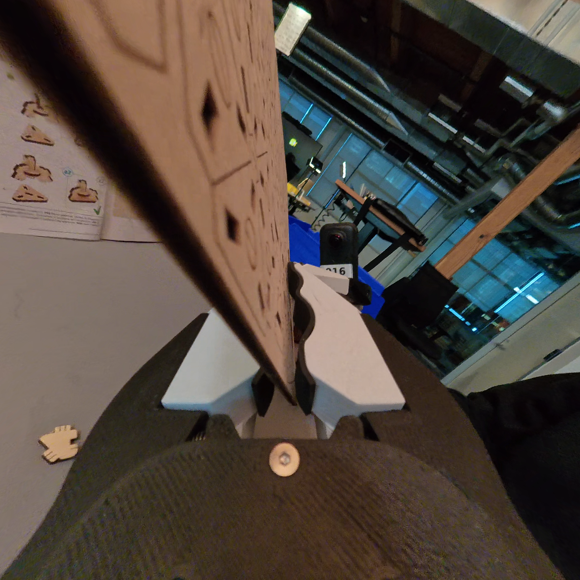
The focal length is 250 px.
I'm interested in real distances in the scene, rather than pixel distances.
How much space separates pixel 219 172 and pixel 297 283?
0.080 m

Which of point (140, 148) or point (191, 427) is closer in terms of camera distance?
point (140, 148)

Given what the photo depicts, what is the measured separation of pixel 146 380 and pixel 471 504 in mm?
78

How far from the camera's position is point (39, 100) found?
18.9 centimetres

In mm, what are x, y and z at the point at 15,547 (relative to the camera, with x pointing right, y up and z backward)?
(-105, -99, -96)

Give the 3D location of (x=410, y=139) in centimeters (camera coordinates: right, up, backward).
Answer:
(224.4, 281.5, -471.2)

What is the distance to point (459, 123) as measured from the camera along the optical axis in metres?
3.809

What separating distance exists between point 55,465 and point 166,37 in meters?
0.176

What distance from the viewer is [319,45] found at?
164.11 inches

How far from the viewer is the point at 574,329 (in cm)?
263.3

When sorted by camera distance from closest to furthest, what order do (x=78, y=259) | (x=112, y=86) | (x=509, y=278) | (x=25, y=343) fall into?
(x=112, y=86) → (x=25, y=343) → (x=78, y=259) → (x=509, y=278)

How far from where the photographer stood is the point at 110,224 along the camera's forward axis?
0.268 metres

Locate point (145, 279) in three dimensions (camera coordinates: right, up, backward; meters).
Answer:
(-0.153, 0.011, -0.264)

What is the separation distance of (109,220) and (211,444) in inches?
11.63

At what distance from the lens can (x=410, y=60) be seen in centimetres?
360.5

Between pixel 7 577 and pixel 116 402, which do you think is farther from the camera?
pixel 116 402

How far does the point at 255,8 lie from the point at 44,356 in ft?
0.665

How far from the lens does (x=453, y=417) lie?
0.062 metres

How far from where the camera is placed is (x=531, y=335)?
3049mm

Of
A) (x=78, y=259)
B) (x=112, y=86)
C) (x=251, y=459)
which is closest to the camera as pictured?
(x=112, y=86)

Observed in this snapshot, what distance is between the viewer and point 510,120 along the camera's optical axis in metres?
3.264

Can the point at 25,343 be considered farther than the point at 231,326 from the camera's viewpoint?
Yes

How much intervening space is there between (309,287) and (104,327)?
174 millimetres
